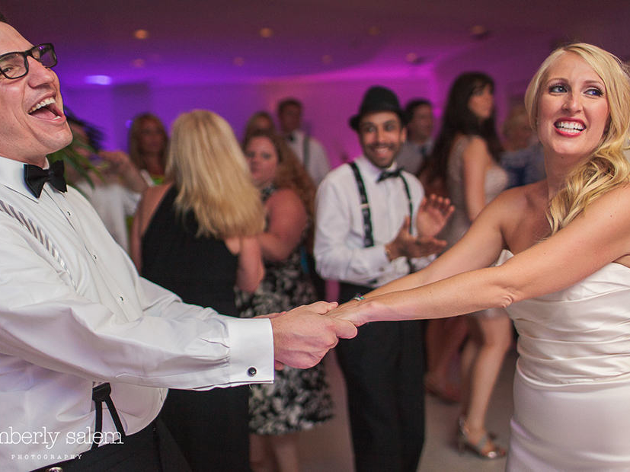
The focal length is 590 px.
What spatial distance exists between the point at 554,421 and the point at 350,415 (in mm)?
1142

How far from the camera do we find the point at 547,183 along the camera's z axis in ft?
5.44

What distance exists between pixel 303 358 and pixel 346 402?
8.72 feet

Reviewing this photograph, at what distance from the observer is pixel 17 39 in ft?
4.28

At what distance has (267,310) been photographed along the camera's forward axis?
2729mm

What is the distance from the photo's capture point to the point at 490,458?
2.96m

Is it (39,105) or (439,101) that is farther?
(439,101)

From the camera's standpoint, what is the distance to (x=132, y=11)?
5.63 metres

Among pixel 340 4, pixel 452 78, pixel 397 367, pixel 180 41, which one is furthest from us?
pixel 452 78

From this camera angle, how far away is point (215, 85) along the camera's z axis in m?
10.6

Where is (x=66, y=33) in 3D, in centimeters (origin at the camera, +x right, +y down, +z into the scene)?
(-258, -211, 609)

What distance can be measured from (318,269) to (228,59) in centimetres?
657

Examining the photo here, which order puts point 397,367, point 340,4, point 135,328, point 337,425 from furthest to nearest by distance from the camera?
point 340,4, point 337,425, point 397,367, point 135,328

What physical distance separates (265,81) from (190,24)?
14.4 ft

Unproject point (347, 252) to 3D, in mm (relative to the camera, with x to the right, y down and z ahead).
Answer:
(139, 70, 2505)

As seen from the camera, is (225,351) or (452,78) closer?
(225,351)

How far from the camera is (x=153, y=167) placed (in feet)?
14.4

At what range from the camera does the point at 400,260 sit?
2.64 meters

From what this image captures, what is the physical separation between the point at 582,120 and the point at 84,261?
1251 mm

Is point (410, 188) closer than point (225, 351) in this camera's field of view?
No

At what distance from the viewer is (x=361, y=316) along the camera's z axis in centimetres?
141

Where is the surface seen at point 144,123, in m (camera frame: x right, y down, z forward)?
(-1.26, -0.83, 4.33)

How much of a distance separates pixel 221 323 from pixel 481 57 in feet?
26.0
